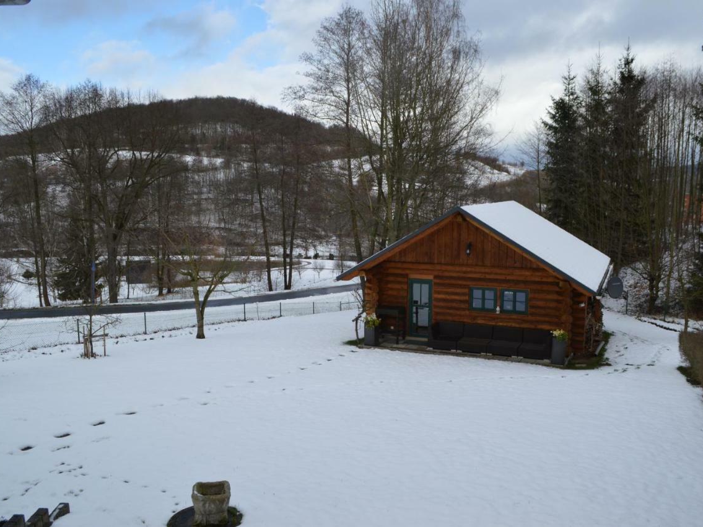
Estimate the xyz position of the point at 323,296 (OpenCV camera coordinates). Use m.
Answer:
(-1.87, 2.22, 34.63)

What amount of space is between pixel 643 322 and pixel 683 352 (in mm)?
9468

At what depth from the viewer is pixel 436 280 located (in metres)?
16.8

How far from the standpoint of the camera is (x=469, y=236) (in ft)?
52.6

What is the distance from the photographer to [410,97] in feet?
76.0

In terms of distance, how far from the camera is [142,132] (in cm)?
3418

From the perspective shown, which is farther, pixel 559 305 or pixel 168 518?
pixel 559 305

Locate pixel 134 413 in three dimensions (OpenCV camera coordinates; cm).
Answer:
(-437, 302, 1036)

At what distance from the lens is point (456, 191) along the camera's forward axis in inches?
1027

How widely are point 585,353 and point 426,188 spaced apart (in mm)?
11416

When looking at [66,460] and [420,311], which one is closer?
[66,460]

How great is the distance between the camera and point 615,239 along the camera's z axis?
3253cm

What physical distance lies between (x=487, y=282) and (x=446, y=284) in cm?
132

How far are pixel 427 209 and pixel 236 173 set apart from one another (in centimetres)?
2888

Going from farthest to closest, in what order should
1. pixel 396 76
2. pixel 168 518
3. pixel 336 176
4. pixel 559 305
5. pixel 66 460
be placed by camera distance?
pixel 336 176 → pixel 396 76 → pixel 559 305 → pixel 66 460 → pixel 168 518

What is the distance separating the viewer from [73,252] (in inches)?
1395

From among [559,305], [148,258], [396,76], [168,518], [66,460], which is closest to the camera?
[168,518]

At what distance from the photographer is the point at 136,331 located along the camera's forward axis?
22867 mm

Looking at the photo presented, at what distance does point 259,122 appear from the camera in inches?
1571

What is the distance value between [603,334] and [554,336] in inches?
282

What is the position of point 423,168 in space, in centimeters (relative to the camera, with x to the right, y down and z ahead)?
(346, -458, 2443)

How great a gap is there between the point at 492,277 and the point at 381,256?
360 cm
